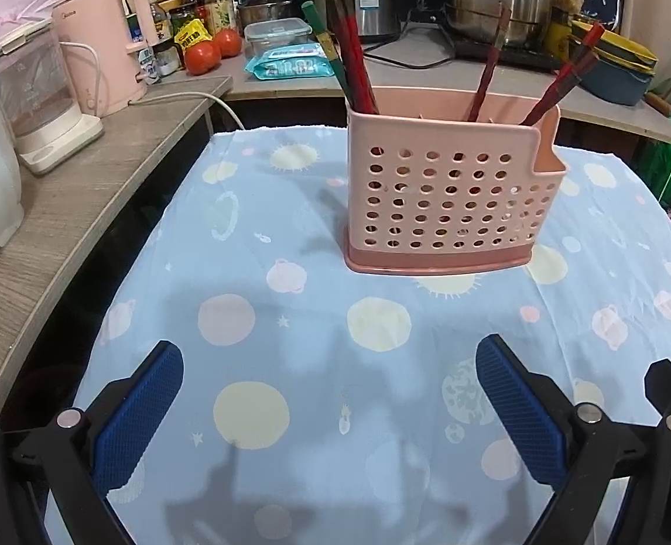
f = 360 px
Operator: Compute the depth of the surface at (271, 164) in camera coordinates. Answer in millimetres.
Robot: The surface at (271, 164) sits about 421 mm away.
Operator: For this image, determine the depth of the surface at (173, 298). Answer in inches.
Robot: Looks like 11.6 in.
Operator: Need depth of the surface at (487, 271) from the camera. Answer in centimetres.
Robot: I'd estimate 30.7 cm.
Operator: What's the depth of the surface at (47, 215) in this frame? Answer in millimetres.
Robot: I'd estimate 319 mm.
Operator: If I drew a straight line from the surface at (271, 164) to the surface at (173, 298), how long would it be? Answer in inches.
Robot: Just about 8.3 in.
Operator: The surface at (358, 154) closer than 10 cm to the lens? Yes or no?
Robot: No.
